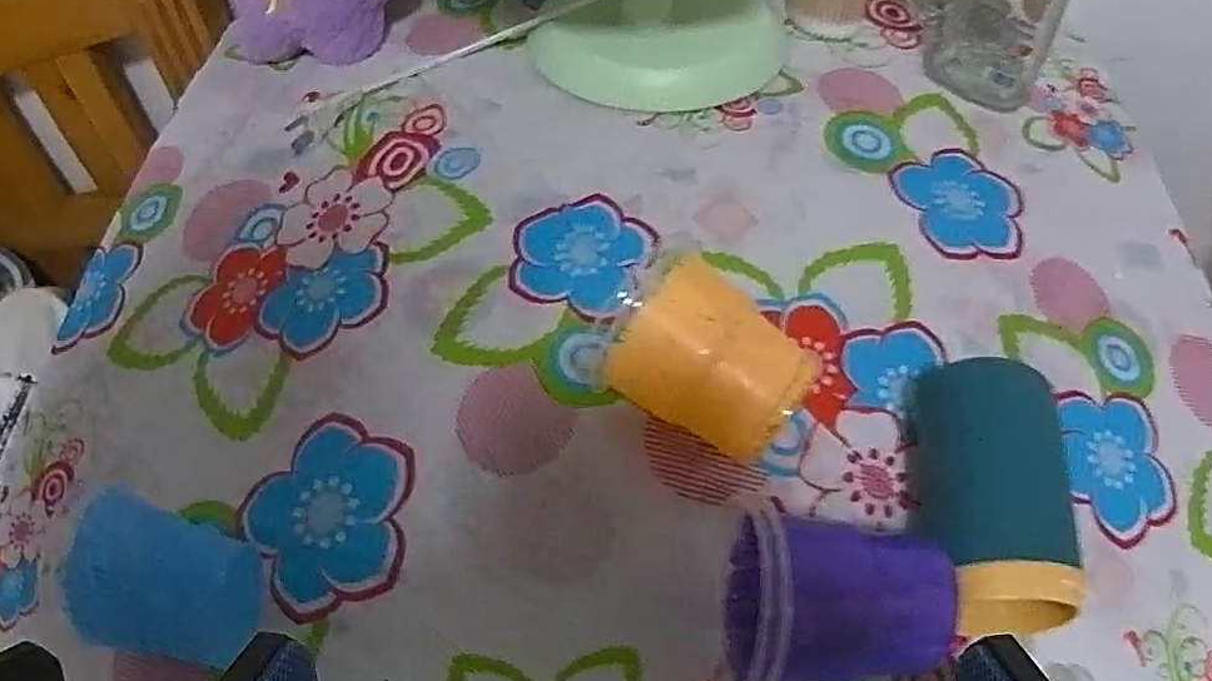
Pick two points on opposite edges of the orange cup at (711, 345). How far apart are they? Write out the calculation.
Physical size ≈ 6.1 cm
Edges: (655, 416), (750, 298)
Size in pixels = √((750 - 655)² + (416 - 298)²) = 151 px
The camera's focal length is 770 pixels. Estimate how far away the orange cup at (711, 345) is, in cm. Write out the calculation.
Depth = focal length · physical size / size in pixels = 770 · 6.1 / 151 = 31.1 cm
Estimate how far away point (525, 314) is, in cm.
37.2
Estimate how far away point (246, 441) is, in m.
0.341
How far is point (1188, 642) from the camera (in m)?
0.285
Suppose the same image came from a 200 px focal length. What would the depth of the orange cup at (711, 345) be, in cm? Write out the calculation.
Depth = focal length · physical size / size in pixels = 200 · 6.1 / 151 = 8.1 cm
